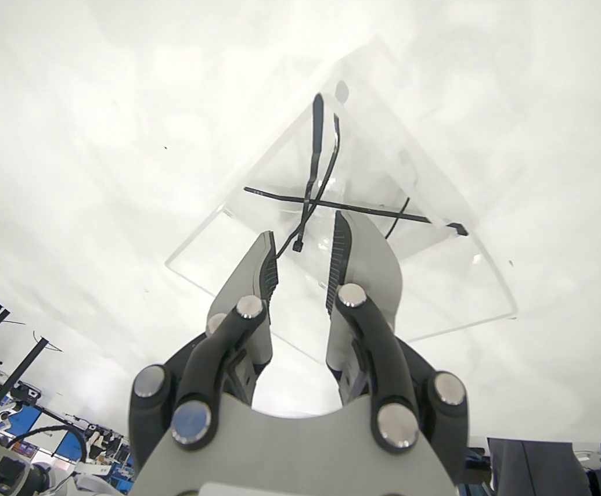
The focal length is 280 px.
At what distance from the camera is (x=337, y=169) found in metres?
0.121

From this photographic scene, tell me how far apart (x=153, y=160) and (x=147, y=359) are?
0.295m

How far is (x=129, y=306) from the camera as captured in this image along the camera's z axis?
25.4 cm

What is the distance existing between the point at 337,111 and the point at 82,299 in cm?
30.4

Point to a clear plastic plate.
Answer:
(434,290)

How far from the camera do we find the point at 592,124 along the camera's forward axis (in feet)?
0.294

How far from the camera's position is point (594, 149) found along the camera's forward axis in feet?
0.311

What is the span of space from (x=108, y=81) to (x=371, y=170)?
123 millimetres

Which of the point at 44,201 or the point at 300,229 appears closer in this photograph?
the point at 300,229

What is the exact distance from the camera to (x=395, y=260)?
3.86 inches

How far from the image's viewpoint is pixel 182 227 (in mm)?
166

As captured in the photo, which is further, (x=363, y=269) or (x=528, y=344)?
(x=528, y=344)

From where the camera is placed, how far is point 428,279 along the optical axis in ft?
0.506

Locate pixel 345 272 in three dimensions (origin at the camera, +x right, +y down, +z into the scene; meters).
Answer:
(0.017, 0.008, 0.098)

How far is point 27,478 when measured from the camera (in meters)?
0.218

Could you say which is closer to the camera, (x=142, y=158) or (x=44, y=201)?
(x=142, y=158)

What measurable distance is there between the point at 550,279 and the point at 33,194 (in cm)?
31.6

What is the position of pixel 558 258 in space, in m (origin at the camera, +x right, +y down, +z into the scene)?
(0.122, 0.005, 0.129)
